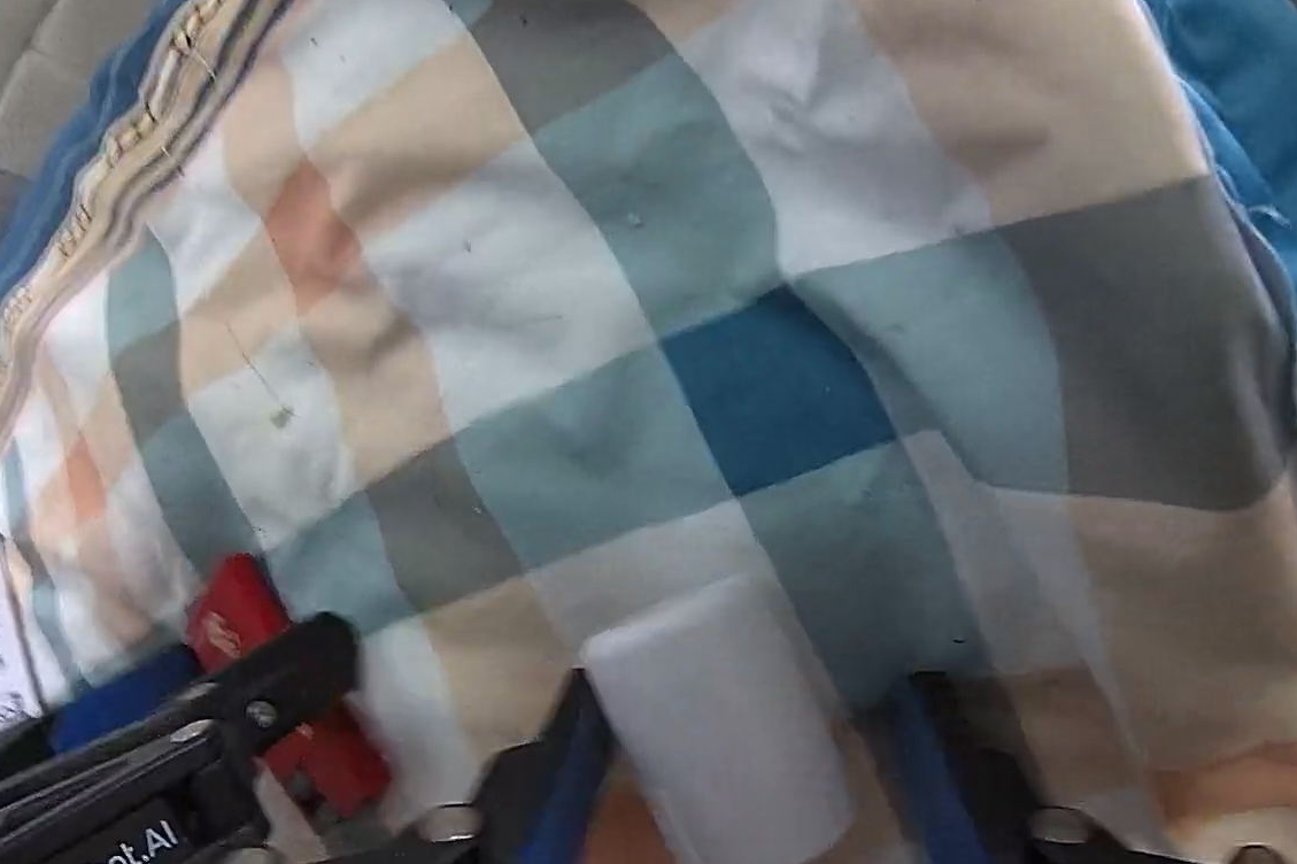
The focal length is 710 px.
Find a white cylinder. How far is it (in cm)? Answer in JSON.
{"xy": [702, 687], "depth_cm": 9.4}
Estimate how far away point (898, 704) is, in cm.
10.3
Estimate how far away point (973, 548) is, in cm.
9.7
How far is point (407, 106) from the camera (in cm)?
9.5
